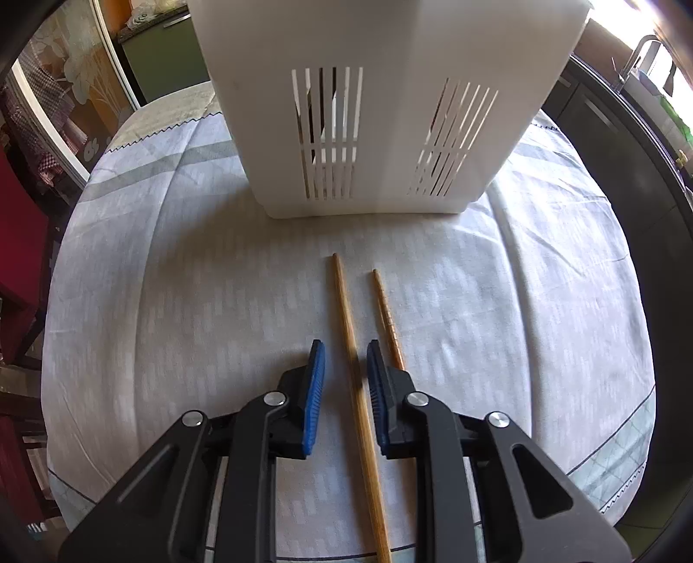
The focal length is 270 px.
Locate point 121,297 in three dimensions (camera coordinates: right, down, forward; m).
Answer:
(-0.152, 0.009, 0.135)

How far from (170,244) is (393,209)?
147 mm

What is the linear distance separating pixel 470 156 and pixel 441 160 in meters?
0.015

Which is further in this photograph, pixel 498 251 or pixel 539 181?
pixel 539 181

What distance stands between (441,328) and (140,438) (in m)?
0.192

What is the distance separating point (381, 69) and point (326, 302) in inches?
4.36

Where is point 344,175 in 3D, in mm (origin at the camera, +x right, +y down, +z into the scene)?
(0, -53, 123)

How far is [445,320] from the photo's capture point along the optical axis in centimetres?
13.8

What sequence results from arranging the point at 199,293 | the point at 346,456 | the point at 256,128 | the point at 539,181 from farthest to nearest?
the point at 539,181 > the point at 199,293 > the point at 346,456 > the point at 256,128

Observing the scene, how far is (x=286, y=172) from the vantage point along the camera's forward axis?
0.117 meters

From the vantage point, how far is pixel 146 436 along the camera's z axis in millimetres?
106

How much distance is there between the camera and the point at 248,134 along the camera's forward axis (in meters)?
0.092

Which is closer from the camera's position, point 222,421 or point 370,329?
point 222,421

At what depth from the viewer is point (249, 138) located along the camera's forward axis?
0.095m

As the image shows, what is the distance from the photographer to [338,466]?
110 millimetres

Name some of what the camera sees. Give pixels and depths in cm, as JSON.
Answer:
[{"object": "shorter chopstick", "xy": [385, 312], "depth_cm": 13.7}, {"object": "white slotted utensil holder", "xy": [381, 108], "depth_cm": 8.4}, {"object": "longer chopstick", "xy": [346, 316], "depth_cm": 13.3}, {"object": "cloth-covered table", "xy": [173, 303], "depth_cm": 13.6}]

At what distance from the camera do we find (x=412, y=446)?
67 millimetres

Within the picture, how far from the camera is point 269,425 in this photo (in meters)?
0.069
